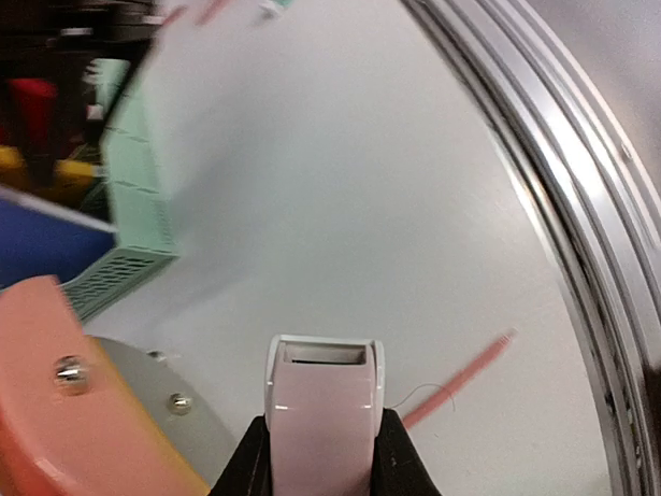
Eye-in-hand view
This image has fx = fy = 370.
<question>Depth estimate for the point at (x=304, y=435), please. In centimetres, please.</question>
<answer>6.6cm.</answer>
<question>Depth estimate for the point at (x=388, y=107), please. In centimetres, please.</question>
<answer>32.3cm.</answer>
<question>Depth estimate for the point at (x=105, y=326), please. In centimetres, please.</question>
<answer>42.3cm.</answer>
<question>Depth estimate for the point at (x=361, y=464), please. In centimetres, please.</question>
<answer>6.5cm.</answer>
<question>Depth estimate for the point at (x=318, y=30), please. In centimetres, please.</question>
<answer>35.8cm.</answer>
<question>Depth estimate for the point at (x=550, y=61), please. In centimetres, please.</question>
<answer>26.5cm.</answer>
